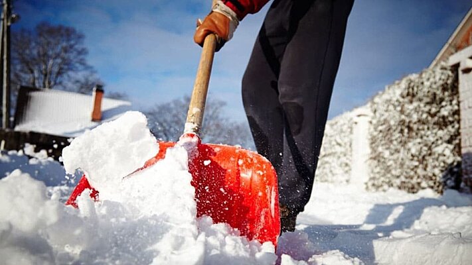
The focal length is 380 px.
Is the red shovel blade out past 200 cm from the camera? no
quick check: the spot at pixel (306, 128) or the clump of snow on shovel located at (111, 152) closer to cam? the clump of snow on shovel located at (111, 152)
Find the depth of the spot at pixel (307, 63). 104.6 cm.
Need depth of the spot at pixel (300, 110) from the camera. Its depth is about 104.1 cm.
